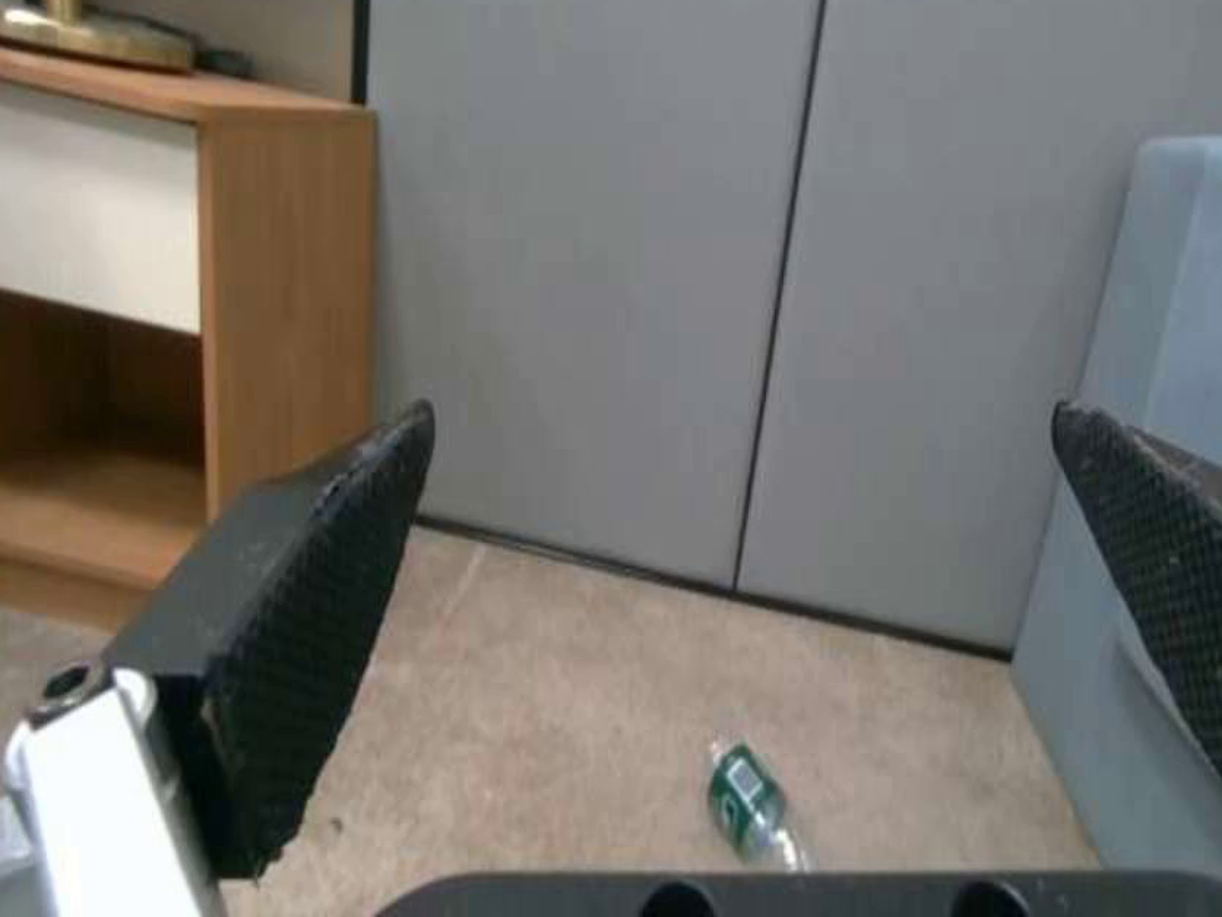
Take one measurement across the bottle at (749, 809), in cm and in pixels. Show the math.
Actual size ≈ 7.1 cm
Edges: (716, 823), (785, 795)
Size in pixels = sqrt((785 - 716)^2 + (823 - 795)^2) = 74 px
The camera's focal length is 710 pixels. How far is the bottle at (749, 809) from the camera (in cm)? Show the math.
Depth = focal length * actual size / size in pixels = 710 * 7.1 / 74 = 68.1 cm
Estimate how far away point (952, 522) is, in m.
0.988
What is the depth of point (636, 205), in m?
0.929
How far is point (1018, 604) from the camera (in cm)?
100.5
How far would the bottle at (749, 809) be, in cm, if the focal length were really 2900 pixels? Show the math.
Depth = focal length * actual size / size in pixels = 2900 * 7.1 / 74 = 278.2 cm
